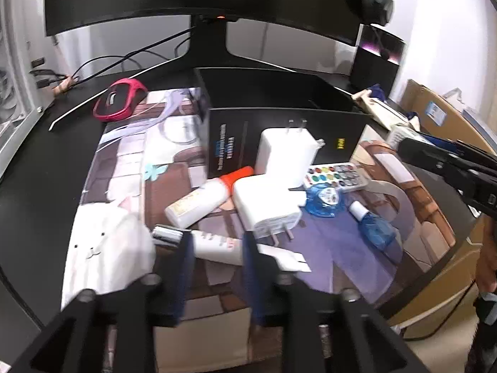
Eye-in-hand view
Which is it in the photo: is the white charger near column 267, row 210 to the left or to the right of the red mouse?
right

Using the white charger as the baseline, is the red mouse closer to the camera or farther from it?
farther

Can you confirm whether the white charger is narrower than 6 cm? (Y/N)
Y

The orange cap near column 232, row 177 stays where it is. Does the red mouse need to be moved left or right to reach it?
right

Taking the white charger as the starting point, is the red mouse up or down in the frame?
up

Relative to the orange cap near column 232, row 177, is the red mouse up or down in the image?
up

